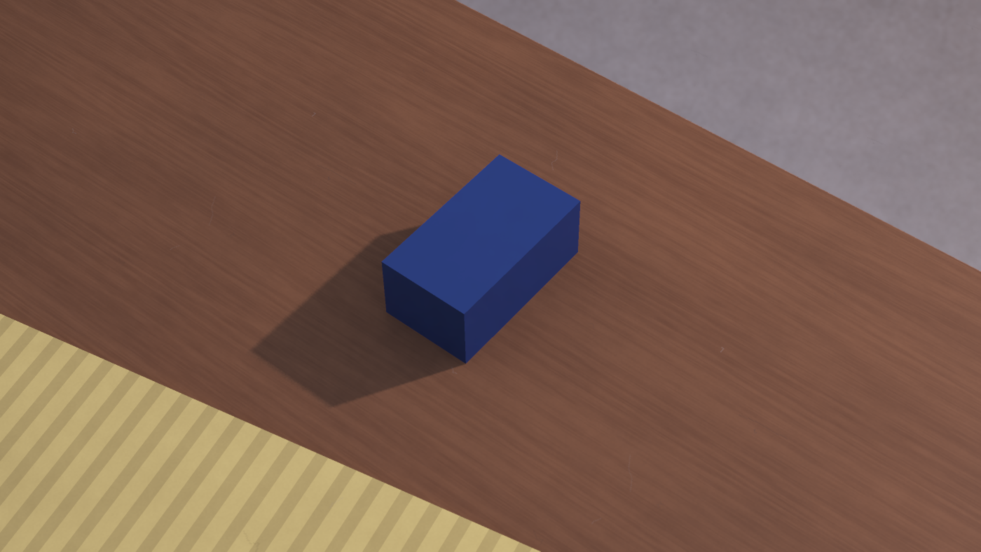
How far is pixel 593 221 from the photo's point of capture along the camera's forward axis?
1.807ft

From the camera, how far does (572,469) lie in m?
0.489

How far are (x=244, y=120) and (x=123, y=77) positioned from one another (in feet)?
0.168

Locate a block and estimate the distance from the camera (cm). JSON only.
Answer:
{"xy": [481, 257], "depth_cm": 50.8}

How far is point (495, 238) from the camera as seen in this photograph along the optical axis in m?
0.513

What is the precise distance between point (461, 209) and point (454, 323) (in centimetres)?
4.0

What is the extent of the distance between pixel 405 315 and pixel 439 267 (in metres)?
0.024

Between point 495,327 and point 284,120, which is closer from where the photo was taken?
point 495,327

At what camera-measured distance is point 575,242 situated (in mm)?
536

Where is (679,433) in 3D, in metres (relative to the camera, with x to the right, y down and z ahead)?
(0.057, 0.047, 0.497)

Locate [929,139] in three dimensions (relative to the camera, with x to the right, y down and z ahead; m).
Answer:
(0.421, -0.131, 1.579)

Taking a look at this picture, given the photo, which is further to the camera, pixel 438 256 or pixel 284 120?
pixel 284 120

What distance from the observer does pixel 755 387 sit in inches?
19.96

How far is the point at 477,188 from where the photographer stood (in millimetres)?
526

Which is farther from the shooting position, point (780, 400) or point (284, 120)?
point (284, 120)

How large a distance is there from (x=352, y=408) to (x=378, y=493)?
3.4 centimetres

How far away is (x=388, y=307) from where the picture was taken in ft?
1.718

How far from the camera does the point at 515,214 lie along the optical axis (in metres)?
0.519
